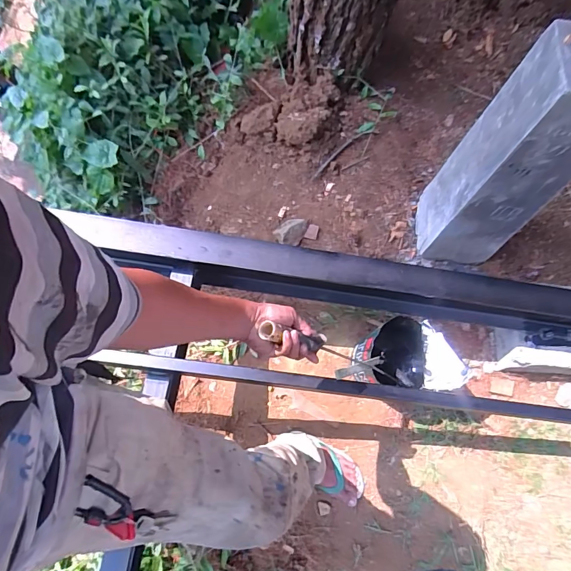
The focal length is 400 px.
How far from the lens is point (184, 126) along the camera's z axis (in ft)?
4.71

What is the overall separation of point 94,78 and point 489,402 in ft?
4.70

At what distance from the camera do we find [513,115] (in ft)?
2.67

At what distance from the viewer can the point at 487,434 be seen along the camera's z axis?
1057 millimetres

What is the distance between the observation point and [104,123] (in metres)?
1.36

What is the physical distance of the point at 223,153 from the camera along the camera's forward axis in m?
1.42

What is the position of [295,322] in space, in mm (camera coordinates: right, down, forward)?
(19, 62, 650)

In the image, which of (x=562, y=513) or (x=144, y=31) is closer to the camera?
(x=562, y=513)

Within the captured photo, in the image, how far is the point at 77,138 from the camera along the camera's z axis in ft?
4.32

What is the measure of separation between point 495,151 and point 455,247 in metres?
0.36

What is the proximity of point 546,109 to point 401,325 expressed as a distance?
561 millimetres

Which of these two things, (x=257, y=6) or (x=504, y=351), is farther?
(x=257, y=6)

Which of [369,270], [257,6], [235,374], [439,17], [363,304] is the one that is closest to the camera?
[235,374]

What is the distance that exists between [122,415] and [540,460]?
1117 millimetres

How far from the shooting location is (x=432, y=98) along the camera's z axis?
4.944 feet

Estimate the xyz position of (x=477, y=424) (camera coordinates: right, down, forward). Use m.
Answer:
(0.548, 0.398, 1.060)

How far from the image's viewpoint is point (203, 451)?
548 millimetres

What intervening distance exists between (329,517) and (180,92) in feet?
4.65

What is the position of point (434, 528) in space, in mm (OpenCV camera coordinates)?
(393, 642, 967)

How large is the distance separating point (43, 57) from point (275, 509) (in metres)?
1.38

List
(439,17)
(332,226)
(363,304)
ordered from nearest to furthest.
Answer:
(363,304)
(332,226)
(439,17)

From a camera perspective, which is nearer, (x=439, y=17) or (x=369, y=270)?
(x=369, y=270)

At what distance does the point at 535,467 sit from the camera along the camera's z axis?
1.02 m
